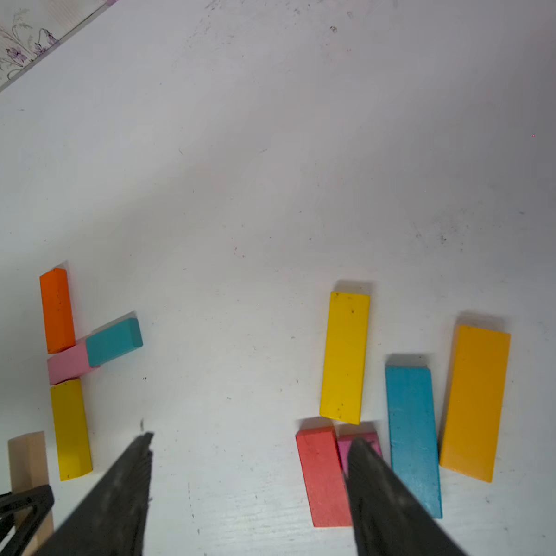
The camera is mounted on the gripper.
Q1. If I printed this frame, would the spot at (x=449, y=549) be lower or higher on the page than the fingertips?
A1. The spot at (x=449, y=549) is lower in the frame.

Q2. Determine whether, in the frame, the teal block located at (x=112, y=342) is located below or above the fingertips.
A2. In the frame, the teal block located at (x=112, y=342) is above the fingertips.

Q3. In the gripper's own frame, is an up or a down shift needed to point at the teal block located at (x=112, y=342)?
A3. In gripper coordinates, pointing straight at the teal block located at (x=112, y=342) requires the gripper to move down.

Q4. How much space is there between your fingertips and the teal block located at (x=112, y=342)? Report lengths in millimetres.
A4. My estimate: 260 millimetres.

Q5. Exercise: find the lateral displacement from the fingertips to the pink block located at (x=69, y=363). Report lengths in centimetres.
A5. Close to 18.9 centimetres left.

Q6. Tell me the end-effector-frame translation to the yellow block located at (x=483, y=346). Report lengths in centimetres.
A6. It's 16.3 centimetres right, 4.9 centimetres down and 11.3 centimetres forward in the gripper's frame.

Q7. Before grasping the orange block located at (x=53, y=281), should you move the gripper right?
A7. no

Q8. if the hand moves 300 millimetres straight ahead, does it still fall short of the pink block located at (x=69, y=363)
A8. no

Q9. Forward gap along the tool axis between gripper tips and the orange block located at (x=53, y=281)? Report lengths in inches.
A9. Approx. 10.2 inches.

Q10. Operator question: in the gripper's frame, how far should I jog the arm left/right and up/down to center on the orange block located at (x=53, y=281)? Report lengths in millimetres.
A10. To line the gripper up with the orange block located at (x=53, y=281) in its own frame, it should move 224 millimetres left and 78 millimetres down.

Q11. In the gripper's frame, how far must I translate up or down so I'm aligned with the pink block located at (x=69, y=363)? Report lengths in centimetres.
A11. The TCP, moving up or down in gripper coordinates to center on the pink block located at (x=69, y=363), needs to go 13.9 centimetres down.

